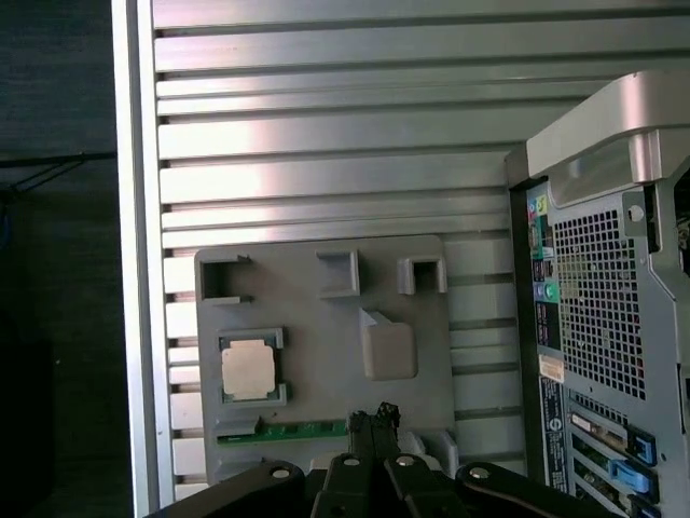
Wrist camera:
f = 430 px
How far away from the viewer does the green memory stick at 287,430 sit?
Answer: 35.5 cm
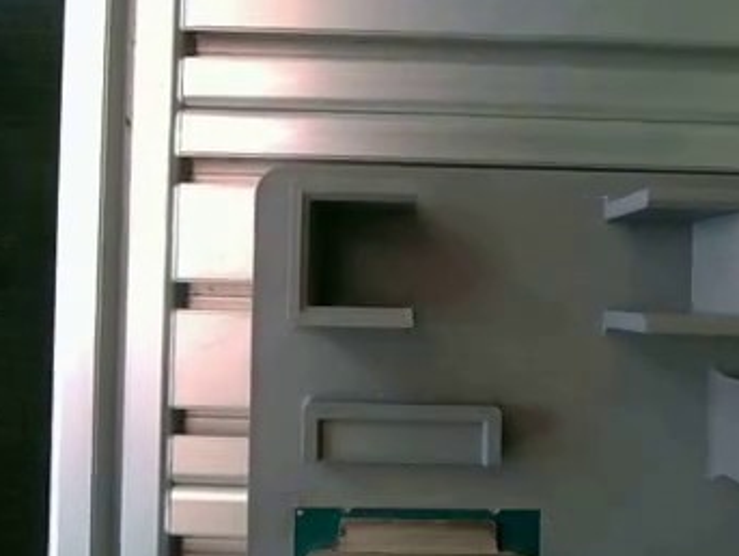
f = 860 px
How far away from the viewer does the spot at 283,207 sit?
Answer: 26.3 cm
